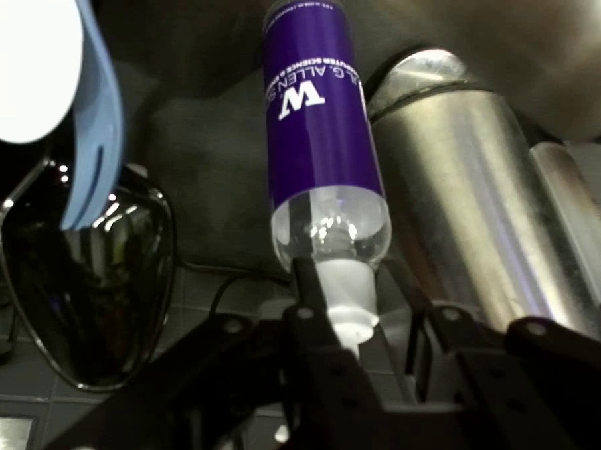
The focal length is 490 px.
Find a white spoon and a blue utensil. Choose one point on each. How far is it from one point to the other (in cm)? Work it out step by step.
White spoon: at (15, 66), depth ~ 12.9 cm
Blue utensil: at (95, 152), depth ~ 14.0 cm
Offset across the image ~ 2.7 cm
Depth offset = 14.0 - 12.9 = 1.1 cm
Total distance = sqrt(offset across the image**2 + depth offset**2) = sqrt(2.7**2 + 1.1**2) = 2.9 cm
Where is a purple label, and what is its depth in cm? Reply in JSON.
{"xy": [318, 99], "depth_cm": 19.7}
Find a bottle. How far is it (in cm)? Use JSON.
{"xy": [327, 152], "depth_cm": 18.4}
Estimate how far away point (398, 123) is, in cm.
33.6
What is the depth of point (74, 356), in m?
0.153
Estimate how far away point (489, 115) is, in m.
0.312
